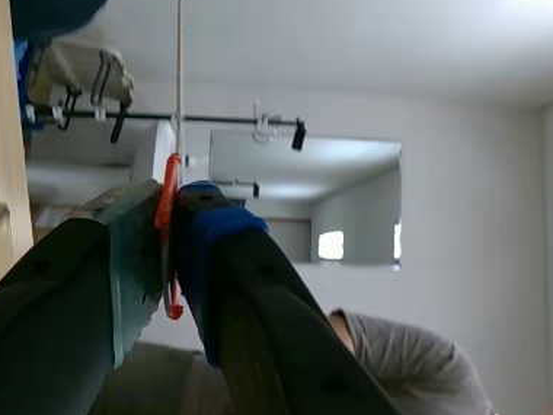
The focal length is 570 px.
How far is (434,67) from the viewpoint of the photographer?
2.191 m

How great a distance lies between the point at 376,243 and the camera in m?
2.669

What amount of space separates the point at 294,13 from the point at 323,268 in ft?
3.653

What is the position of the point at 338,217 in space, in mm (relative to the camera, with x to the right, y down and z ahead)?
(310, 50, 2959)

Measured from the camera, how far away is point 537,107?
8.422 feet

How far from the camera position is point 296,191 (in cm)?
304.0

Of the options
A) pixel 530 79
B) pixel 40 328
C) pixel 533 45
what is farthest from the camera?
pixel 530 79

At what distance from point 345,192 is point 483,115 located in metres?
0.754

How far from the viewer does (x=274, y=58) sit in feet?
7.108

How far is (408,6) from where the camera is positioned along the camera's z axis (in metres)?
1.755

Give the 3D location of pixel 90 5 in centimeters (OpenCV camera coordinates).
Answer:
(-18.0, -19.7, 53.1)

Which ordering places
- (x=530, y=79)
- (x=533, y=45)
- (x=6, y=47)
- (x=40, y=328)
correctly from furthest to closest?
(x=530, y=79)
(x=533, y=45)
(x=6, y=47)
(x=40, y=328)

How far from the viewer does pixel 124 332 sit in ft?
0.357

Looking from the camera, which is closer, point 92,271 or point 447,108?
point 92,271

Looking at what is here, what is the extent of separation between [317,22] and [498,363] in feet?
5.273

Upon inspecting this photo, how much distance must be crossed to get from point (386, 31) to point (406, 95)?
631mm

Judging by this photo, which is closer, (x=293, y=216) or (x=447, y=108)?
(x=447, y=108)

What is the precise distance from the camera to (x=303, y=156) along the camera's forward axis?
8.760 feet

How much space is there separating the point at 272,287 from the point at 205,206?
0.032 metres

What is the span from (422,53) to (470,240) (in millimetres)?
881

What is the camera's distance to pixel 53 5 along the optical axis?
504 mm

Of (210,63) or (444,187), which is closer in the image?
(210,63)

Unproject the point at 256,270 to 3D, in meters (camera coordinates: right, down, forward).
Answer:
(-0.003, 0.010, 0.094)
